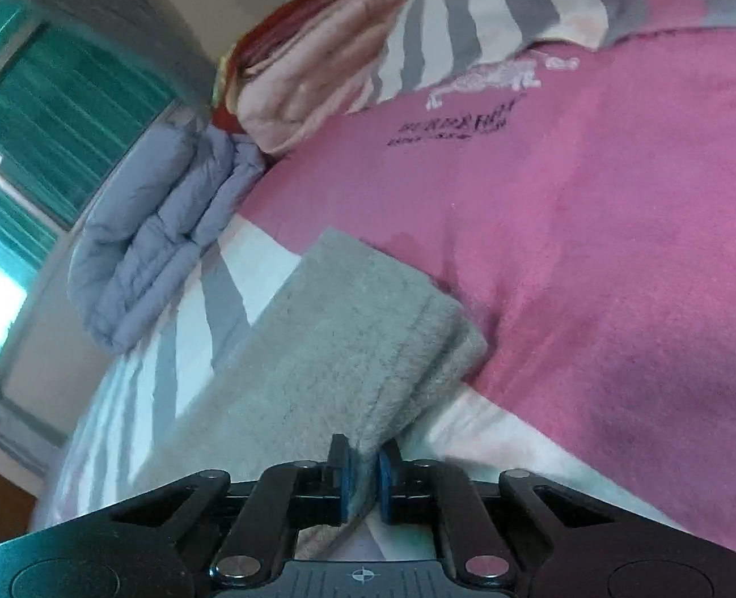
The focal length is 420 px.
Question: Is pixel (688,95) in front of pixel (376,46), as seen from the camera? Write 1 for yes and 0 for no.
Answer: 1

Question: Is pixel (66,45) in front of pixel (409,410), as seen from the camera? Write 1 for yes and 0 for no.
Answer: 0

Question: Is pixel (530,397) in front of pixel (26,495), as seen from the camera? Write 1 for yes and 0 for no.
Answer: 1

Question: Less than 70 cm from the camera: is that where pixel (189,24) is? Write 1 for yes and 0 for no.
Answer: 0

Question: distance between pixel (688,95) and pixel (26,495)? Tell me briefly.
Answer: 246.4 cm

